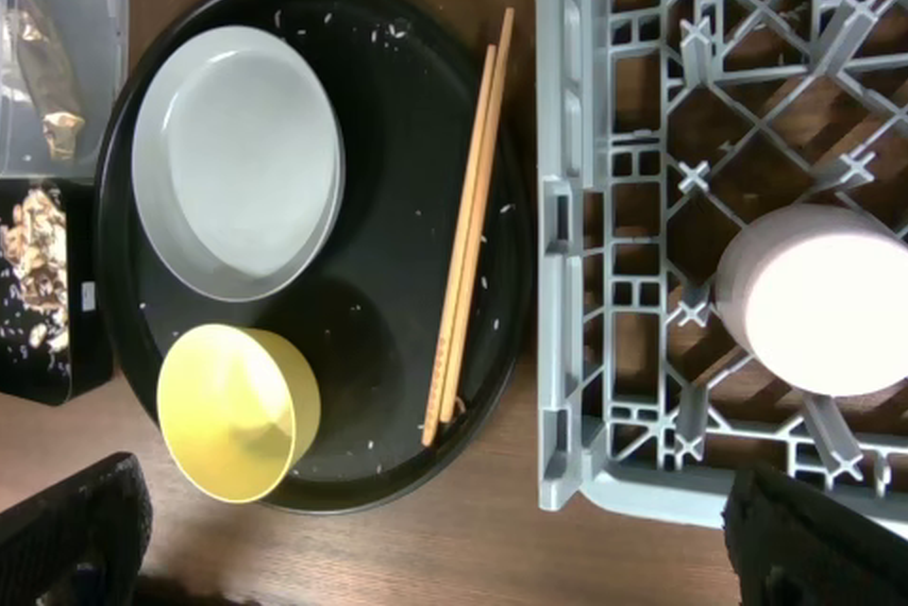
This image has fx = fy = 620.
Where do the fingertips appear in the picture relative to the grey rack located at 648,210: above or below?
In the picture, the fingertips are below the grey rack located at 648,210.
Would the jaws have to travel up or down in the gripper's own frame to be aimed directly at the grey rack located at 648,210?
It's down in the gripper's frame.
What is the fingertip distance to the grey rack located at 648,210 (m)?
The gap is 0.260 metres.
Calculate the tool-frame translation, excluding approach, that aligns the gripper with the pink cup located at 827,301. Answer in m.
It's 0.130 metres right and 0.023 metres down.
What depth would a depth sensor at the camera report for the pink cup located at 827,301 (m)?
It's about 0.201 metres away.
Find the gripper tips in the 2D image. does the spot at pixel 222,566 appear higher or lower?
The spot at pixel 222,566 is lower in the 2D image.
